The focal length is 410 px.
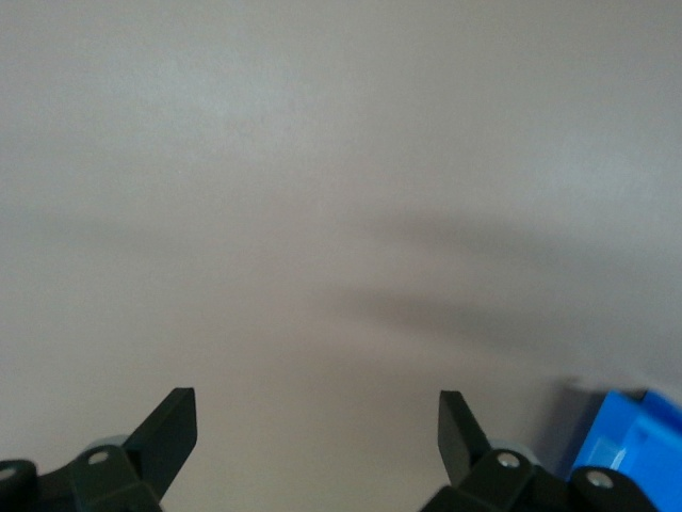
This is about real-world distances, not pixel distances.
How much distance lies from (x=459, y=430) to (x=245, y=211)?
38.6 centimetres

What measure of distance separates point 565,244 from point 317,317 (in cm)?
29.3

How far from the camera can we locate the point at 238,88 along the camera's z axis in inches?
17.26

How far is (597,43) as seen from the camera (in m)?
0.417

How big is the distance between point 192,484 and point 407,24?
0.607 m

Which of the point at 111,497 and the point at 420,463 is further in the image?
the point at 420,463

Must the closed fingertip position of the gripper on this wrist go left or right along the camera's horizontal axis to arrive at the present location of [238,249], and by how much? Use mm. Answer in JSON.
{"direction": "left", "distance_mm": 111}

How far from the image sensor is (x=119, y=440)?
48.8cm

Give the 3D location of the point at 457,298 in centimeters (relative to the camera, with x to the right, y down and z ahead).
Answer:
(13.1, 4.3, 47.6)

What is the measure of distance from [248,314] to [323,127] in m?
0.230

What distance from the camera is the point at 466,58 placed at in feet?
1.394

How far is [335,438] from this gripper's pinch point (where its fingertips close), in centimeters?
38.7

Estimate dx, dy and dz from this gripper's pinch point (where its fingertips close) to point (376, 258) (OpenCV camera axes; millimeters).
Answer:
(47, -64, 306)

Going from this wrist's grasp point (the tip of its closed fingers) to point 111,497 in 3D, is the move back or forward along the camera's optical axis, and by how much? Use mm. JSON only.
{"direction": "back", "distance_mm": 79}

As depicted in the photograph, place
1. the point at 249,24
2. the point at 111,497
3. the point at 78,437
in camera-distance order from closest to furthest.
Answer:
1. the point at 111,497
2. the point at 249,24
3. the point at 78,437

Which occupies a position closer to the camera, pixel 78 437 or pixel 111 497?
pixel 111 497

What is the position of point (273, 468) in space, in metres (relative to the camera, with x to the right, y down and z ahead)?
(-0.091, 0.268, 0.529)

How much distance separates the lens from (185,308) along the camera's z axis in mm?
491

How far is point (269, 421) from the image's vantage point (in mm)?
517

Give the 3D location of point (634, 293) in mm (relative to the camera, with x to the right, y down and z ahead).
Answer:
(331, 38, 466)

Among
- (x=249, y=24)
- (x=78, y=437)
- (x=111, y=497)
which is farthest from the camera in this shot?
(x=78, y=437)

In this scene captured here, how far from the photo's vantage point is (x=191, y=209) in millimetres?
466

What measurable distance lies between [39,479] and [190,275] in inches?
15.55

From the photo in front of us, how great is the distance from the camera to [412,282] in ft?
1.555

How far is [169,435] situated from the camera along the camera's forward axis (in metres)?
0.130

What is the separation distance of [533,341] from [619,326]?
9.9 centimetres
